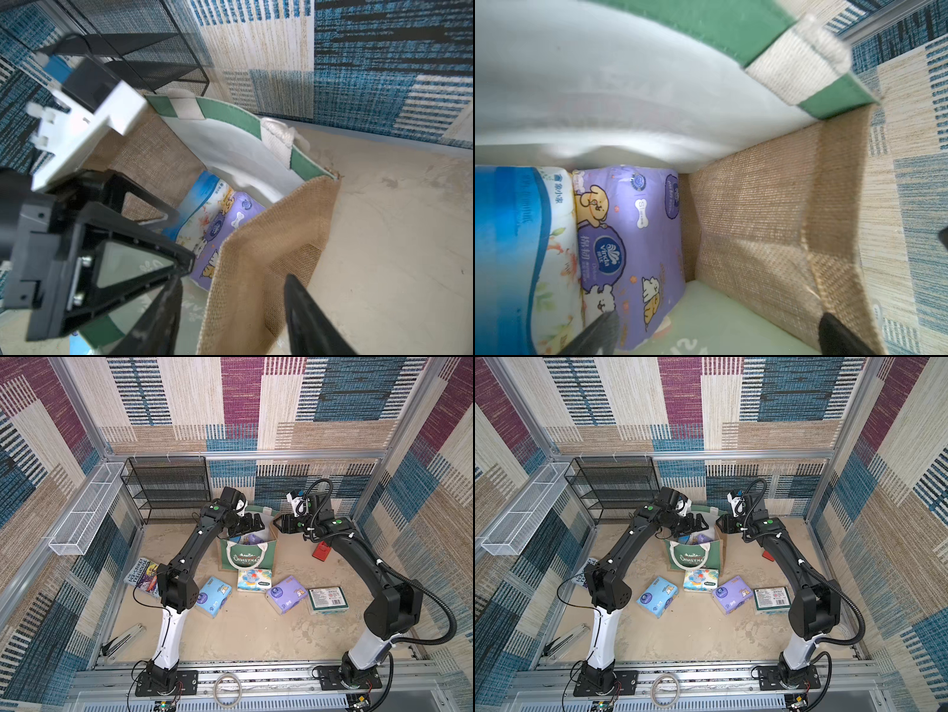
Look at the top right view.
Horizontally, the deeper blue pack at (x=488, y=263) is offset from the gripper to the left.
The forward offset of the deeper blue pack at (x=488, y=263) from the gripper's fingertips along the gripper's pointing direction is 27 mm.
